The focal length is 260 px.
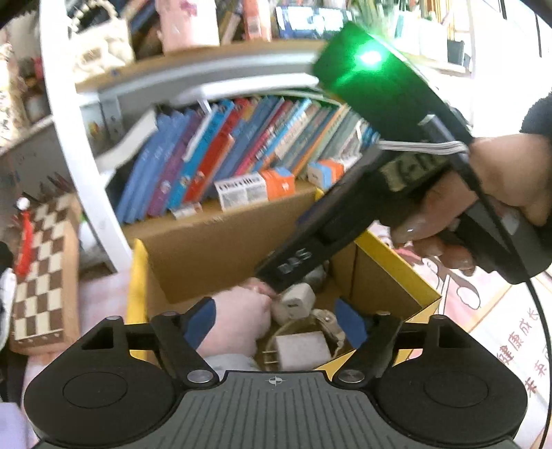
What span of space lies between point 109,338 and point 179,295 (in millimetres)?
271

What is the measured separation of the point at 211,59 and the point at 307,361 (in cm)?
46.8

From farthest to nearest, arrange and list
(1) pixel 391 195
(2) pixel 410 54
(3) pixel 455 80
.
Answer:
(3) pixel 455 80 > (2) pixel 410 54 > (1) pixel 391 195

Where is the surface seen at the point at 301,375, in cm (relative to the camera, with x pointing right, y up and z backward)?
(0.6, -3.6, -6.1)

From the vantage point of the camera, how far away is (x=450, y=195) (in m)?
0.102

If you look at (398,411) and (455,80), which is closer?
(398,411)

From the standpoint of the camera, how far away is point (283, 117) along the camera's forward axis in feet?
1.513

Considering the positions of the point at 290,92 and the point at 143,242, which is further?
the point at 290,92

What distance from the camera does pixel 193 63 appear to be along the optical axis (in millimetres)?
354

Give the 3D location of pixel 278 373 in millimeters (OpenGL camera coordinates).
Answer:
(1, -36, -62)

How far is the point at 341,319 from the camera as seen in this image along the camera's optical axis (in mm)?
124

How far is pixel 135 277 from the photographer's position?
0.223m

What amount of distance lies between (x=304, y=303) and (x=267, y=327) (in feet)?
0.168

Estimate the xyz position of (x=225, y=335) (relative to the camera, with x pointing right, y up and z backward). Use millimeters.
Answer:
(-48, -90, -224)

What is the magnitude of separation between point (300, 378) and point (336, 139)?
0.547m

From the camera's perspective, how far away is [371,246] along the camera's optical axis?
24.1 centimetres

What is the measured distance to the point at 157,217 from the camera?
1.540 feet

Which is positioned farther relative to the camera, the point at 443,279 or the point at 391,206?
the point at 443,279

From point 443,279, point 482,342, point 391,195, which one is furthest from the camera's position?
point 443,279

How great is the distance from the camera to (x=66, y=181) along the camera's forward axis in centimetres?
45.9

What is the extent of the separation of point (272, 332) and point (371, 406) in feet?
0.829

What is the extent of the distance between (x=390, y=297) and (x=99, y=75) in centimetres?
47.3

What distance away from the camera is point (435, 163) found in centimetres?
9.0
